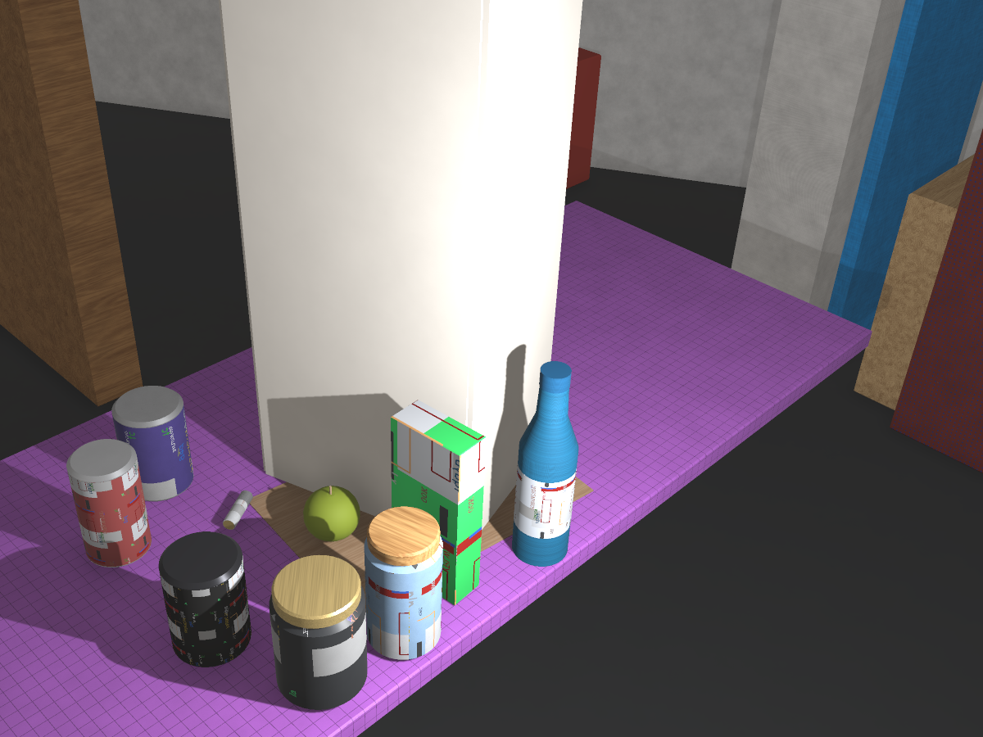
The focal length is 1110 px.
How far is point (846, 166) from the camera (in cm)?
262.0
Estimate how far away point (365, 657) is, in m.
1.009
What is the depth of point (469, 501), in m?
1.050
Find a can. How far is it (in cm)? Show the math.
Position in the image: (110, 502)
Edge pixels: (97, 440), (122, 566)
Size in the image = √((122 − 97)² + (566 − 440)²) = 128 px
Real size ≈ 13.3 cm
Distance = focal length × real size ÷ size in the image = 1110 × 13.3 ÷ 128 = 115.3 cm
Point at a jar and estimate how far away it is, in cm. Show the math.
Position in the image: (403, 582)
Edge pixels: (403, 507), (403, 659)
Size in the image = 659 − 507 = 152 px
Real size ≈ 14.8 cm
Distance = focal length × real size ÷ size in the image = 1110 × 14.8 ÷ 152 = 108.1 cm
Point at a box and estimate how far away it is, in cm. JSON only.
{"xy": [442, 486], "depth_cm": 103.9}
